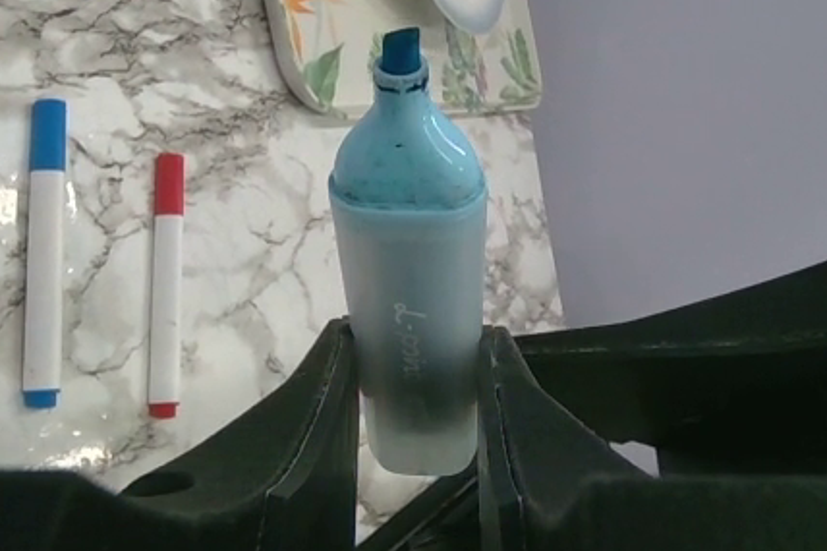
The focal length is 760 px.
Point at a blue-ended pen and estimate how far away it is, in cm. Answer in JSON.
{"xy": [41, 306], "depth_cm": 28.8}
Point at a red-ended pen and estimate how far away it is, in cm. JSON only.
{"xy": [171, 167], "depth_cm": 35.7}
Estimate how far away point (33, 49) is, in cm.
30.9
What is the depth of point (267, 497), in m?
0.07
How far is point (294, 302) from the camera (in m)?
0.43
